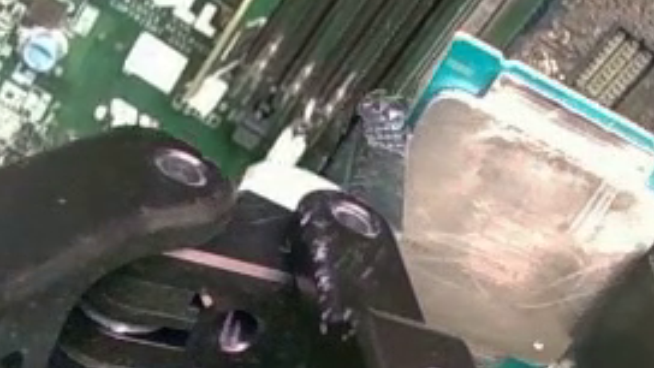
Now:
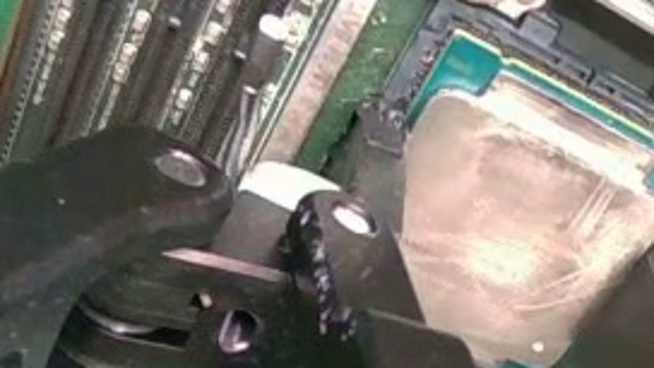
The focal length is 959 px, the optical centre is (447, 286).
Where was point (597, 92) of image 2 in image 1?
out of view
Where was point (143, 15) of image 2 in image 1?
out of view
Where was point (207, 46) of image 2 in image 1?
out of view
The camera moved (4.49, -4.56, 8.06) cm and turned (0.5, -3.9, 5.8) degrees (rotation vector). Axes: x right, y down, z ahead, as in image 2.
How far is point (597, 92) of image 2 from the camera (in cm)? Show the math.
Same point in image 1: out of view, so can't triangulate
Depth ~ 14.2 cm
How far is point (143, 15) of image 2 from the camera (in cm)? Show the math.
Same point in image 1: out of view, so can't triangulate
Depth ~ 13.8 cm
